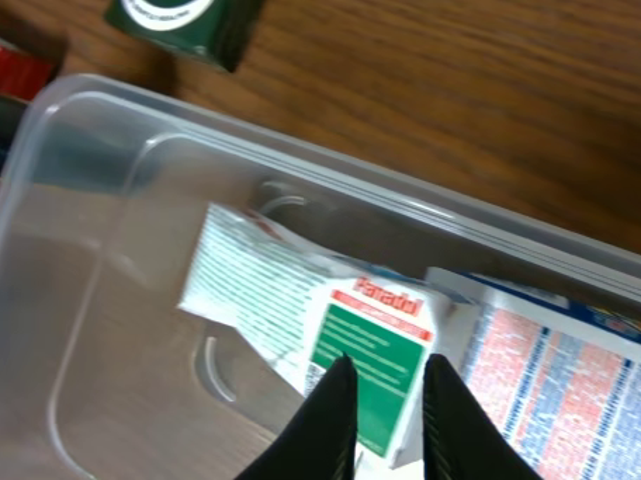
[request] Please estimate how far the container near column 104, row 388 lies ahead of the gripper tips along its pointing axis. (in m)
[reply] 0.11 meters
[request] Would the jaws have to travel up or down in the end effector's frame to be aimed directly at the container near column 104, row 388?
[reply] down
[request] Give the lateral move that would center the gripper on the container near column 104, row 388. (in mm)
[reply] left: 148 millimeters
